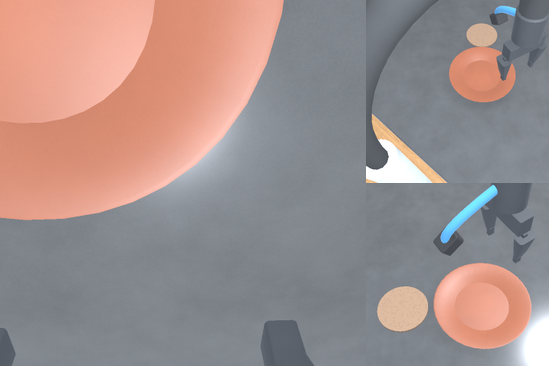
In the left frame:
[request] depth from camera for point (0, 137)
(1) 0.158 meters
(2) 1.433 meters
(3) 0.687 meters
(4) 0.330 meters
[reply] 1
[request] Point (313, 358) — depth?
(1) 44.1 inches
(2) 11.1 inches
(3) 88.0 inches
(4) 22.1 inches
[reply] 2
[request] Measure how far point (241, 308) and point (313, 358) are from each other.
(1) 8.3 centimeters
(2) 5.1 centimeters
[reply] 1
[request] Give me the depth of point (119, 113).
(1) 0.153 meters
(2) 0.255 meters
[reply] 1
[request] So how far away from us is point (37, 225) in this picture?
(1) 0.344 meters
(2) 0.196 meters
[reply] 2
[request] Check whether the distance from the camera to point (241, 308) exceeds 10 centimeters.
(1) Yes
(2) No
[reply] 1
